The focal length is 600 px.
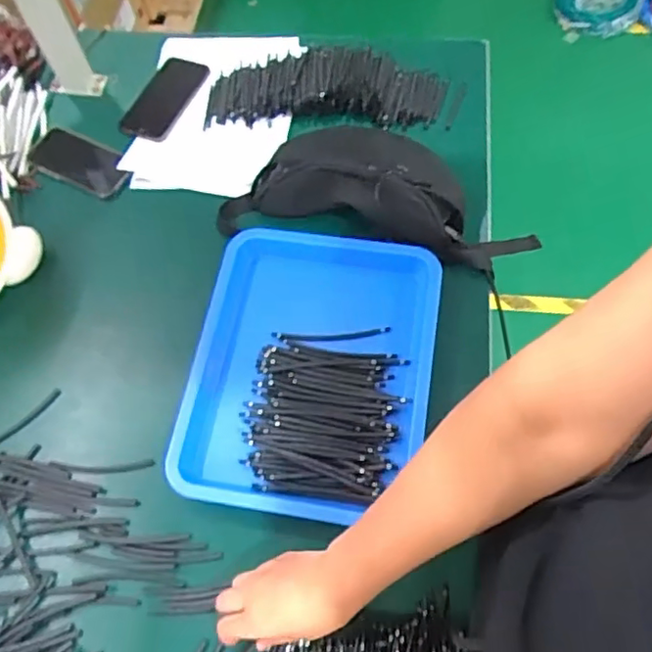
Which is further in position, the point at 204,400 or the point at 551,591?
the point at 204,400

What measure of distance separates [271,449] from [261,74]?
56.5 cm

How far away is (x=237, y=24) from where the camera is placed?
230.8 cm

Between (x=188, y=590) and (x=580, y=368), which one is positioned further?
(x=188, y=590)

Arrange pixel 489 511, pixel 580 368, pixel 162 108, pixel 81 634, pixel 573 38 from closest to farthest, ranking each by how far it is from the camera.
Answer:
pixel 580 368 → pixel 489 511 → pixel 81 634 → pixel 162 108 → pixel 573 38

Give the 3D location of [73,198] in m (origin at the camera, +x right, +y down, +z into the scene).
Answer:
(-0.345, -0.175, 0.817)

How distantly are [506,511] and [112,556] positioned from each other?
1.391ft

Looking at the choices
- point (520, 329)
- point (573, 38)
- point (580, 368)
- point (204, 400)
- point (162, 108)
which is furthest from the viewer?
point (573, 38)

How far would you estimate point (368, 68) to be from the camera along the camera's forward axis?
0.887 metres

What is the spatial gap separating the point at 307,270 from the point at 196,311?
0.153 meters

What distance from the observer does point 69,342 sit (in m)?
0.727

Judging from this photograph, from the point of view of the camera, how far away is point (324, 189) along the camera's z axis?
73.4 cm

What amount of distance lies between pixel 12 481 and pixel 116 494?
0.114 m

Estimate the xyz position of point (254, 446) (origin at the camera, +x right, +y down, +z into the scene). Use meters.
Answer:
(-0.078, 0.131, 0.649)

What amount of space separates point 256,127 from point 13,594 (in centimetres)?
64.9

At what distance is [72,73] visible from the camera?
2.975 feet

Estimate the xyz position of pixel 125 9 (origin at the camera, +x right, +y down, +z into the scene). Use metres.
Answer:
(-0.589, -0.932, 1.755)

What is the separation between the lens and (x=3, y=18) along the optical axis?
973 millimetres

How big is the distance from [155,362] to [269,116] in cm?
39.0

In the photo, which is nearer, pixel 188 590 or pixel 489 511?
pixel 489 511

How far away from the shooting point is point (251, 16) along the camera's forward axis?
89.51 inches

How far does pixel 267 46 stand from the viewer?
918mm

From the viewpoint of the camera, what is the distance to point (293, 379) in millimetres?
682
